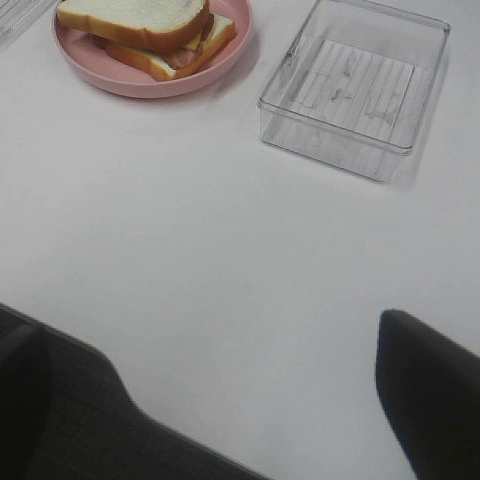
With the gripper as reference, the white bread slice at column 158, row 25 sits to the left.
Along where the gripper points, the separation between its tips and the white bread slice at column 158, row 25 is 40.4 centimeters.
